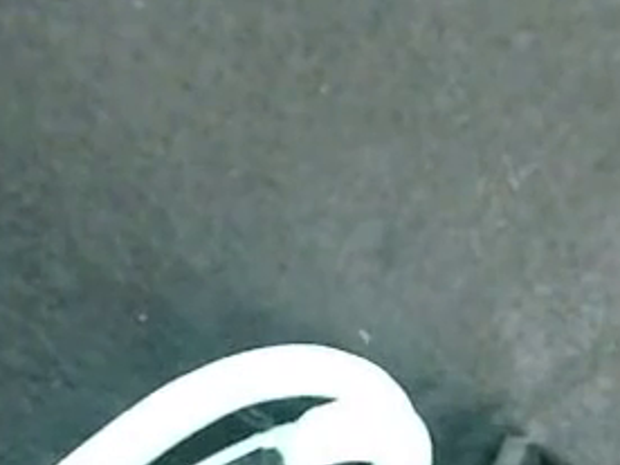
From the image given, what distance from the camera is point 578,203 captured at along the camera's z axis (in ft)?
0.397

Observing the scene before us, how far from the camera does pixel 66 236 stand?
4.89 inches

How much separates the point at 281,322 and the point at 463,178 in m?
0.028

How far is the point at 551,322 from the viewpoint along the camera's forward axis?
0.403ft

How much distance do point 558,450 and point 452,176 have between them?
3.7 cm

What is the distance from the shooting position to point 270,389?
0.406ft

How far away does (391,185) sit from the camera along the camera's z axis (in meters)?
0.122

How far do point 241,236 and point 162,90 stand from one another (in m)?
0.019

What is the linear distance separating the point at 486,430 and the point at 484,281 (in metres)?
0.019

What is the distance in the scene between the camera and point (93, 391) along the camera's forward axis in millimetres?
127

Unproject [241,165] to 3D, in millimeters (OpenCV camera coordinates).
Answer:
(-8, -8, 122)

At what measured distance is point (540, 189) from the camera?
12.1 centimetres

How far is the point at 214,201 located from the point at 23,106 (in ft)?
0.082

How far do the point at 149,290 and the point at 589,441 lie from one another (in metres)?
0.057

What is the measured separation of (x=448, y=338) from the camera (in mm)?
124

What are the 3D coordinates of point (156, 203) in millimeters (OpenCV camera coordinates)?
(-18, -3, 123)

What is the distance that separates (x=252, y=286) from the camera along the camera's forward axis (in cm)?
12.4

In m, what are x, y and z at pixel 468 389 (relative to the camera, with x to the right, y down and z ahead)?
(0.020, 0.019, 0.124)
